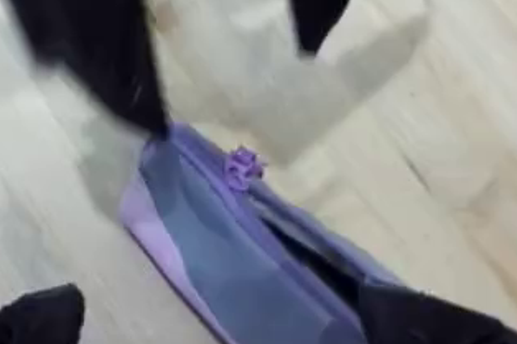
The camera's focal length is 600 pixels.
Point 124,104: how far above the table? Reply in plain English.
Its height is 137 mm.

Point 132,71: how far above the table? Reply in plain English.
Its height is 146 mm.

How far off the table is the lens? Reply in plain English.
The camera is at 359 mm.

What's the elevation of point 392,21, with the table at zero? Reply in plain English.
It's 0 mm up.

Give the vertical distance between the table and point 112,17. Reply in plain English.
Its height is 164 mm.

